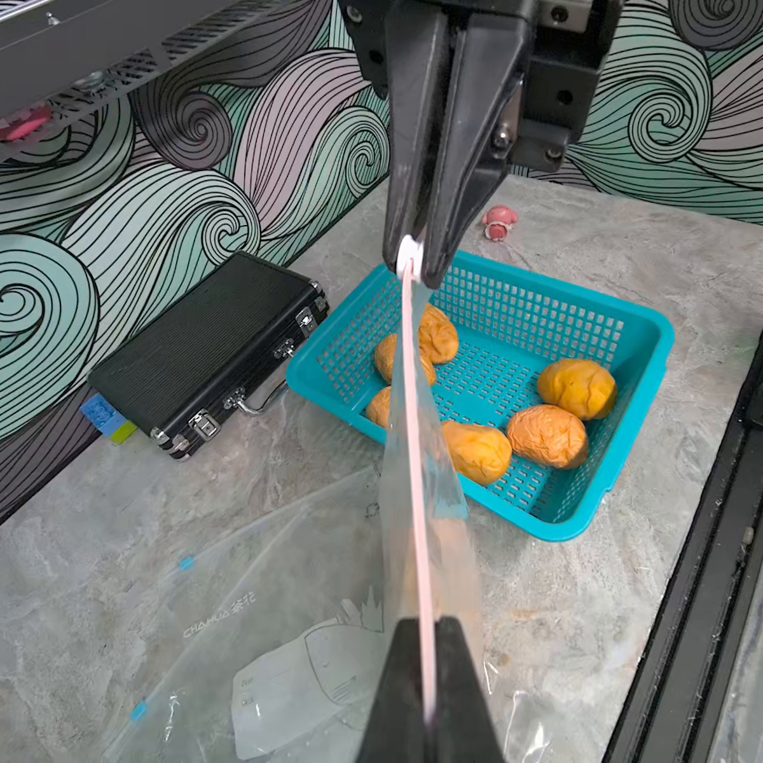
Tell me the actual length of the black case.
I make the black case about 0.290 metres.

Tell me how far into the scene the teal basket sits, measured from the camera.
Estimated at 0.536 metres.

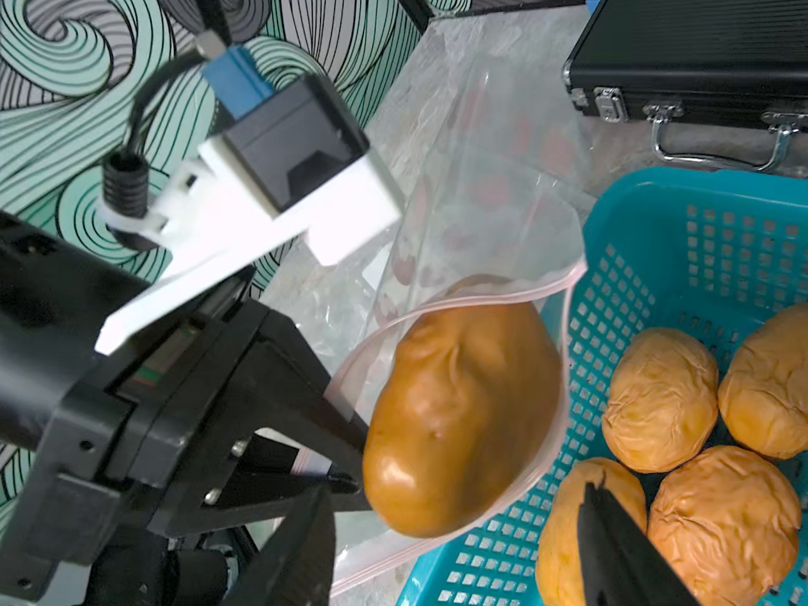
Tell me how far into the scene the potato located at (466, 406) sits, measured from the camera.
Estimated at 0.132 metres.

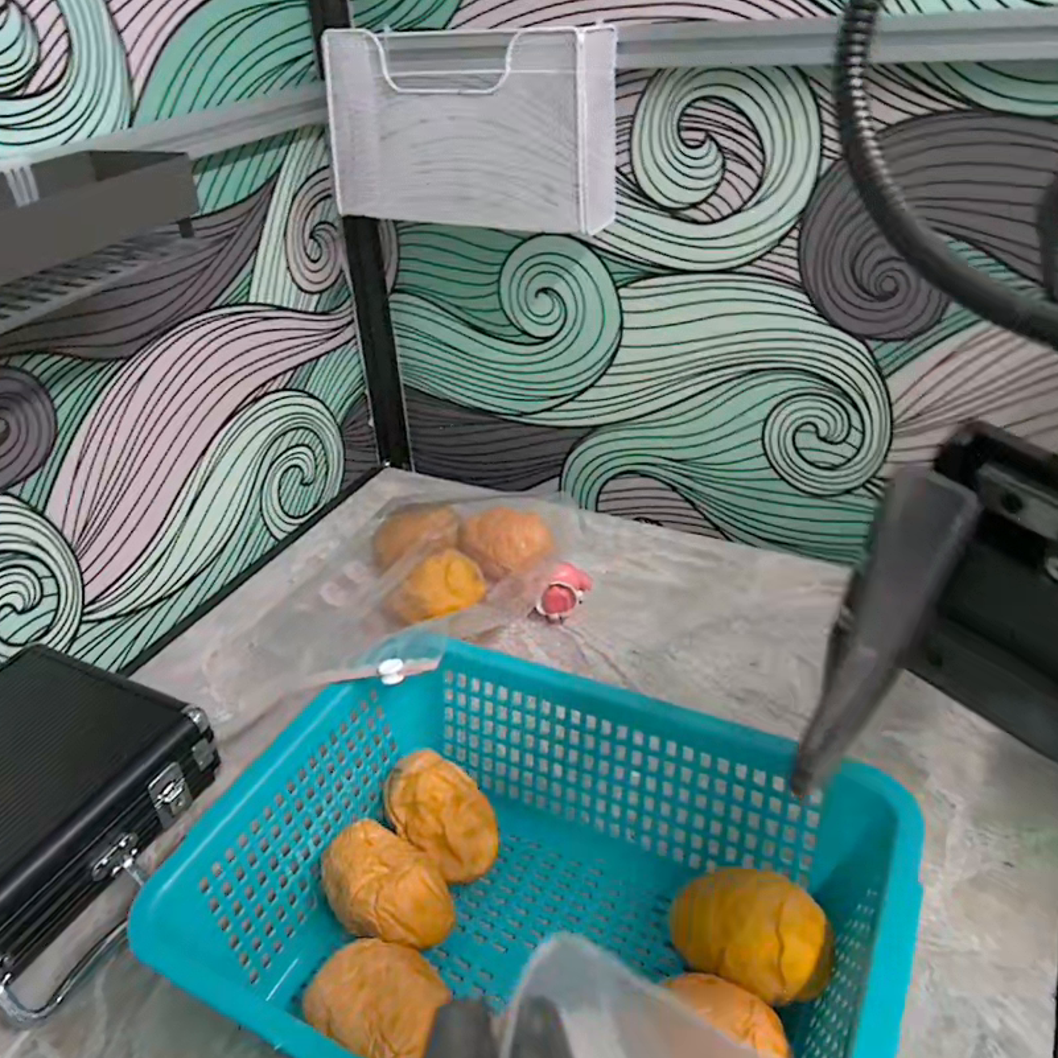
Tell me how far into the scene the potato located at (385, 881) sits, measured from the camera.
Estimated at 0.525 metres.

